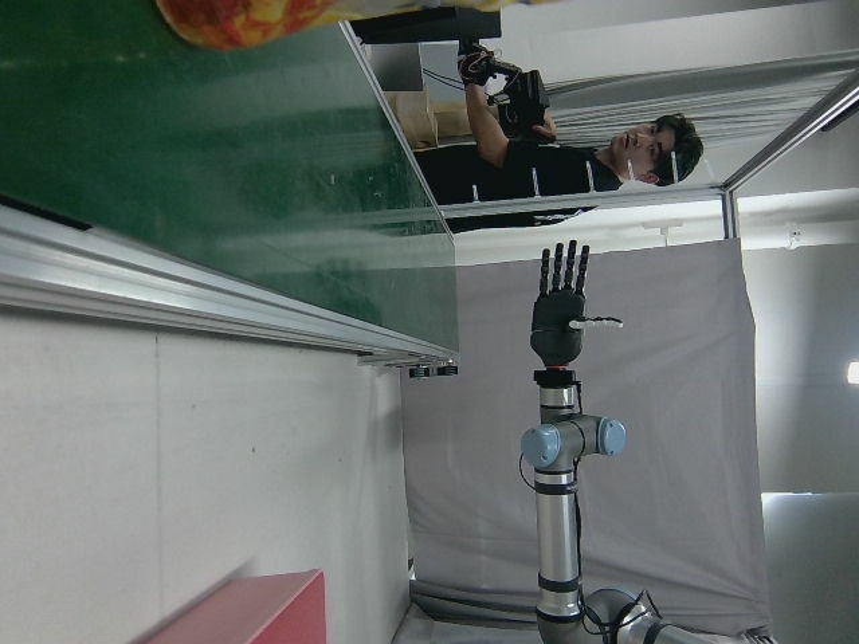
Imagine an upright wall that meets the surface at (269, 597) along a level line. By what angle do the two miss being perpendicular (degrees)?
86°.
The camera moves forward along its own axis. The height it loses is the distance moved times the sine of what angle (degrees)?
7°.
